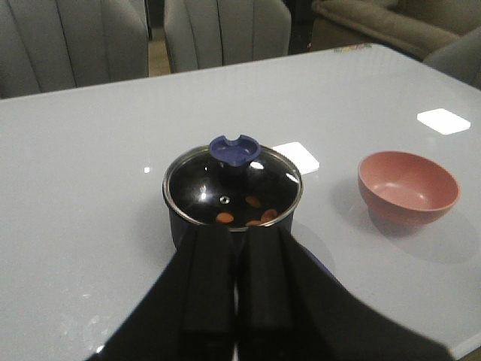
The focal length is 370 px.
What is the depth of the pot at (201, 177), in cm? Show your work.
True span ≈ 16.8 cm
Edges: (167, 204), (300, 176)
Apparent span = √((300 − 167)² + (204 − 176)²) = 136 px
Depth = focal length × true span ÷ apparent span = 370 × 16.8 ÷ 136 = 45.7 cm
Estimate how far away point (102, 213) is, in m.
0.530
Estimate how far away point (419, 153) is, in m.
0.675
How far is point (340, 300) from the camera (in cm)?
7.6
